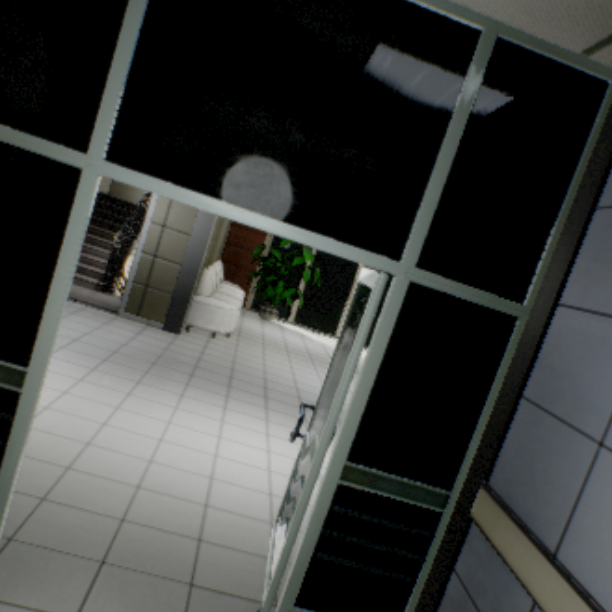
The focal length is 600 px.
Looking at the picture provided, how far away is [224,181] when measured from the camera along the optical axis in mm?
2949

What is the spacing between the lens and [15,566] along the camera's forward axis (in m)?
2.95

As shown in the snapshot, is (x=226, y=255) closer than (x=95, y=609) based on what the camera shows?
No

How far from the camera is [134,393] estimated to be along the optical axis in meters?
6.21

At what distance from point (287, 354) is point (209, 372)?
3.51m

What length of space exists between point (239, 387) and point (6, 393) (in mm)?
4908

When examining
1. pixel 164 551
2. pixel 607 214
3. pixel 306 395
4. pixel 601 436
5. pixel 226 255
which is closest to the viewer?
pixel 601 436

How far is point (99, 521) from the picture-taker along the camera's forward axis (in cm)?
359

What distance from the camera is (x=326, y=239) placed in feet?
9.81

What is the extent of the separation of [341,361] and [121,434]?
2437 mm

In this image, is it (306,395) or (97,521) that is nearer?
(97,521)

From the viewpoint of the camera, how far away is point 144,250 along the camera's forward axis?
9.70 meters

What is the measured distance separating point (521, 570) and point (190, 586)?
1822 mm

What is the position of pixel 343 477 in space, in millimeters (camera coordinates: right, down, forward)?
(202, 934, 3155)

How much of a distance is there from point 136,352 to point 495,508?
19.8 feet

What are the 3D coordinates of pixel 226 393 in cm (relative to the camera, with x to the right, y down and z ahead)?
(-99, 111, 734)

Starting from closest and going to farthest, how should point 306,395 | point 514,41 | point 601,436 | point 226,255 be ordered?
point 601,436, point 514,41, point 306,395, point 226,255

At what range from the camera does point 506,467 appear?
286cm

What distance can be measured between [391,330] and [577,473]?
1.12 meters

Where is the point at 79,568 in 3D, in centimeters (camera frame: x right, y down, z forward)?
(-120, 140, 309)

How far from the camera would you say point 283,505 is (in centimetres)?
406

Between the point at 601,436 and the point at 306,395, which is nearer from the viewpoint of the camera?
the point at 601,436

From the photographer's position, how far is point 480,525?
280 centimetres
